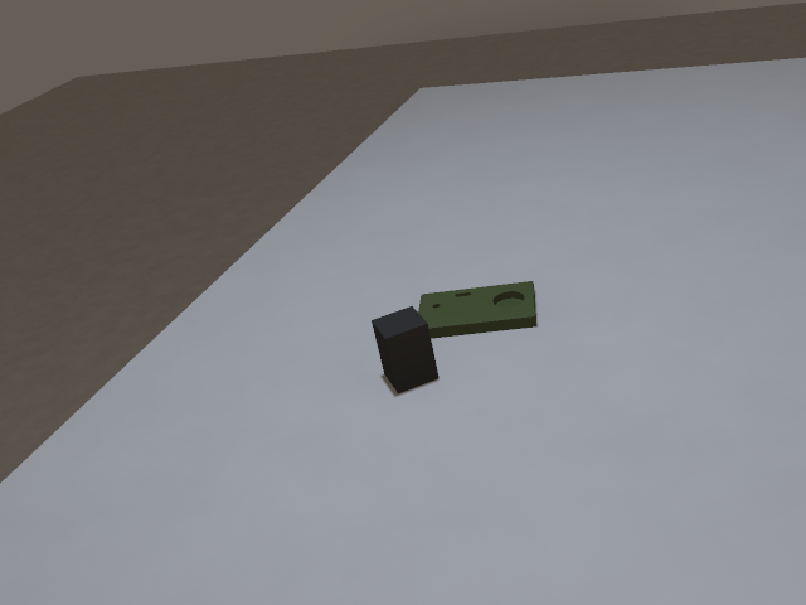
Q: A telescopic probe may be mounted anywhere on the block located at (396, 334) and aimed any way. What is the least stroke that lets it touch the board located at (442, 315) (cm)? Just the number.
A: 2.6
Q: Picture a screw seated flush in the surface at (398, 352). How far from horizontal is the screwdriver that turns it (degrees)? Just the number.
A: 0
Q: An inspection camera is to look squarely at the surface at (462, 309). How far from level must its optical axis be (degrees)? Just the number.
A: 90
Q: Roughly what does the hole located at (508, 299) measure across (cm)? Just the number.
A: 2.3
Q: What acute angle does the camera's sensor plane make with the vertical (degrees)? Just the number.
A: 28
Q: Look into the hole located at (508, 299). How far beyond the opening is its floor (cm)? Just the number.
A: 0.6
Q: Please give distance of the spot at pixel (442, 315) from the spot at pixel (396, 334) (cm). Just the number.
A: 8.4
